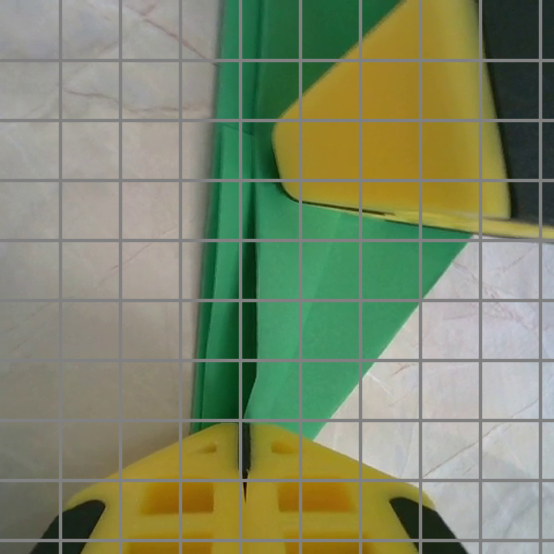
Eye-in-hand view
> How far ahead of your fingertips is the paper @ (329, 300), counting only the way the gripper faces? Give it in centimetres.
2.9 centimeters
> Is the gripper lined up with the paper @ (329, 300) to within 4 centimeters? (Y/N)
Y
